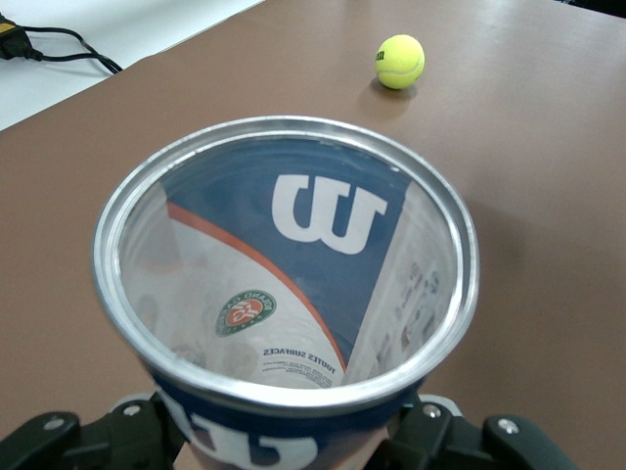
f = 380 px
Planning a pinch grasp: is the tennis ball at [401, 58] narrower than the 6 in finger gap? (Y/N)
Y
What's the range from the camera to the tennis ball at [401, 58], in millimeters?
482 mm
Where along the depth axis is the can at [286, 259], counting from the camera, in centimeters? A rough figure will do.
16 cm
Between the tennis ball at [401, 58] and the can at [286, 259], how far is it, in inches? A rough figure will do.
17 in
